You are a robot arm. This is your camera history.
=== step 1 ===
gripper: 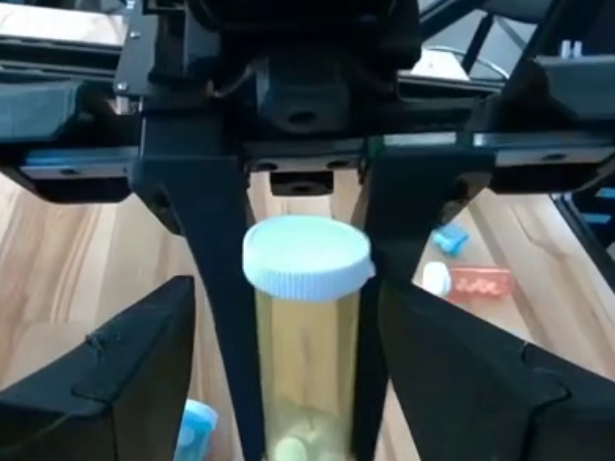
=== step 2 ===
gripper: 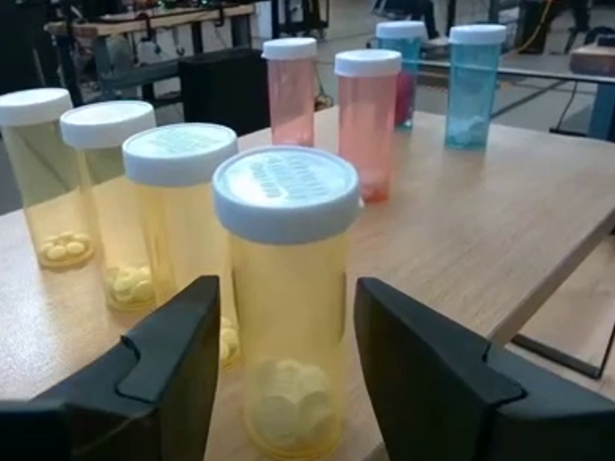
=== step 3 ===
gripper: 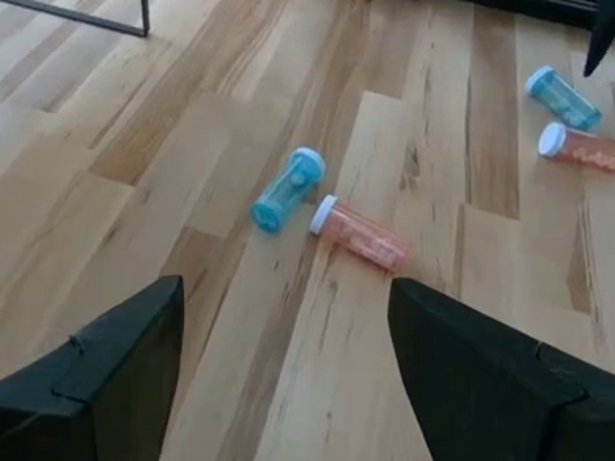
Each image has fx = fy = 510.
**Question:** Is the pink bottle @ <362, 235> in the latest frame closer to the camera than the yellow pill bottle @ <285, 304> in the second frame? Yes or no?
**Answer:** No.

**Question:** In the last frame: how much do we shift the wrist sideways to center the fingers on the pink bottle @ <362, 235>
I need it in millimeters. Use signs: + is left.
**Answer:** -61

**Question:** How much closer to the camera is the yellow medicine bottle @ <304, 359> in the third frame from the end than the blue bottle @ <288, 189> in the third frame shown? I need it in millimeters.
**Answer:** 236

